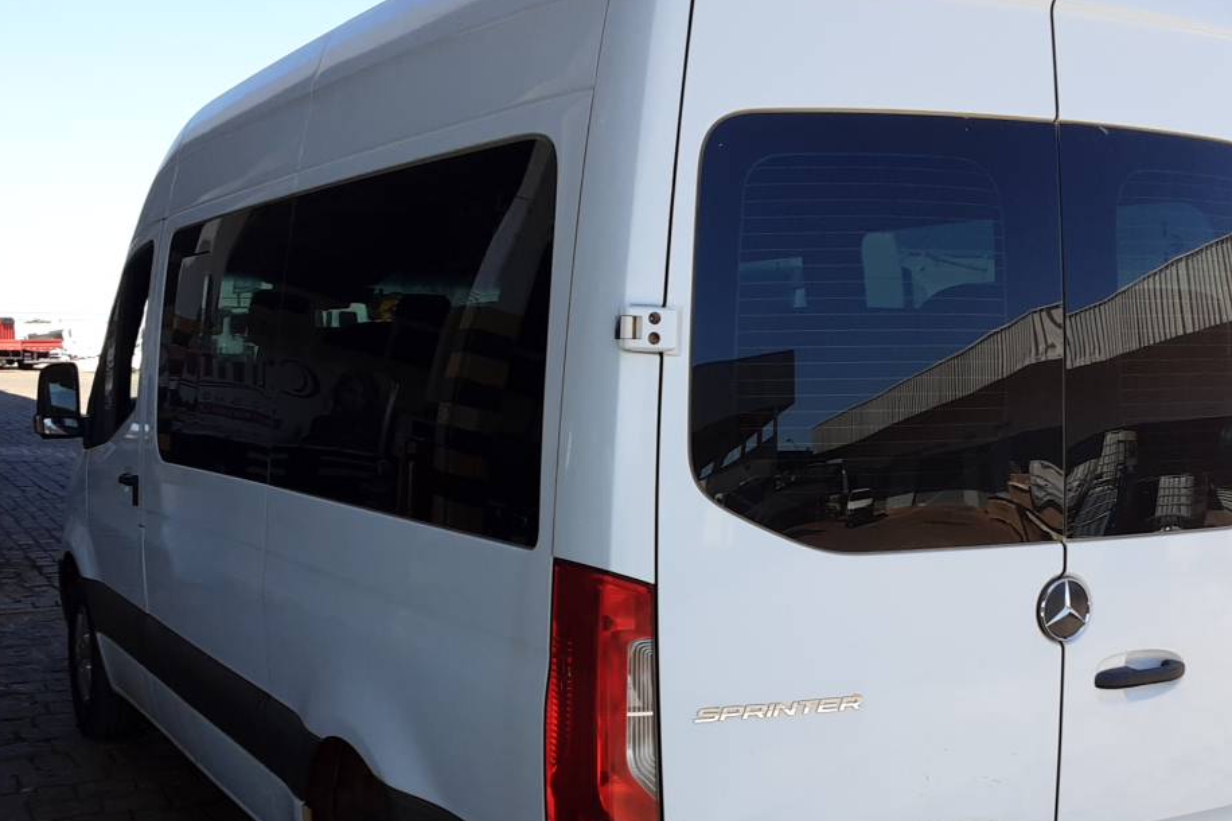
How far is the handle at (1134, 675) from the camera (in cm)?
292.8
